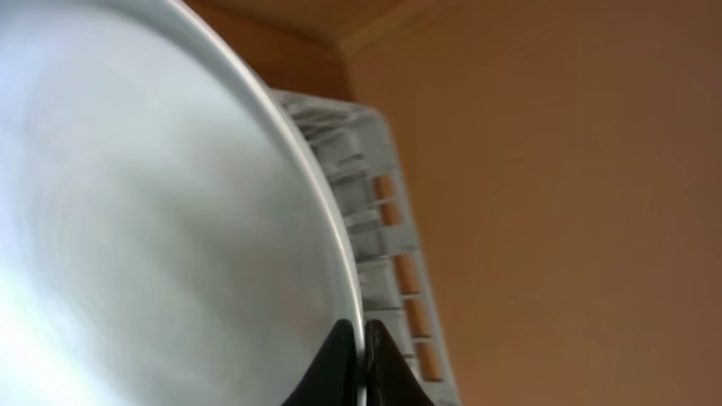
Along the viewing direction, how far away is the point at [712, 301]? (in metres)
Relative to the camera, the point at [712, 301] sits at a depth of 0.367 m.

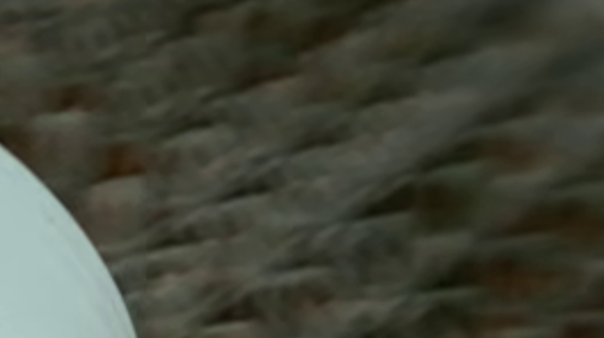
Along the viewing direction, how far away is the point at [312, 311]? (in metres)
Relative to the camera, the point at [312, 311] sits at a depth of 0.402 m.

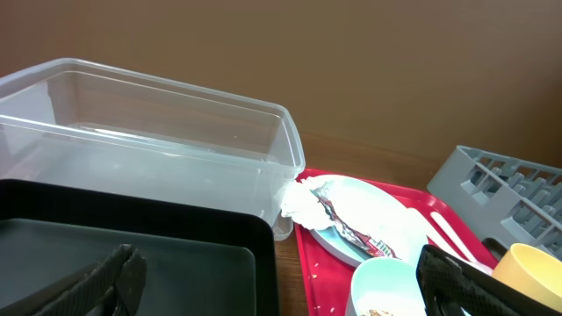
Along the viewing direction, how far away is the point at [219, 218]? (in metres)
Relative to the camera, the point at [219, 218] sits at a depth of 0.299 m.

